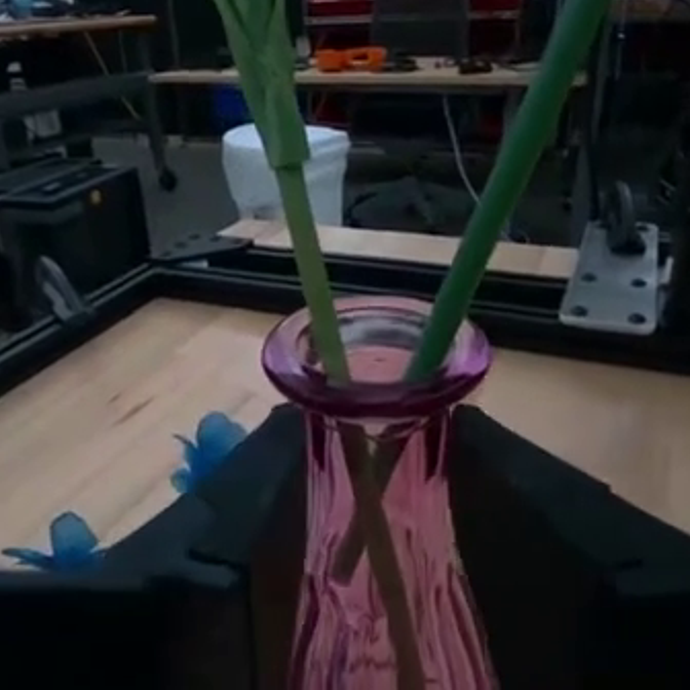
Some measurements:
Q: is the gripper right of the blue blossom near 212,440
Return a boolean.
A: true
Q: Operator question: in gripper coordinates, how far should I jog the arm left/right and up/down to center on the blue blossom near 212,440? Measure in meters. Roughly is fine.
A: left: 0.04 meters, down: 0.04 meters
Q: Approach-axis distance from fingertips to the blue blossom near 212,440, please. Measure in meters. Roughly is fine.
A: 0.07 meters
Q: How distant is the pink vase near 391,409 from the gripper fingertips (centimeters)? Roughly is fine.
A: 2 centimeters
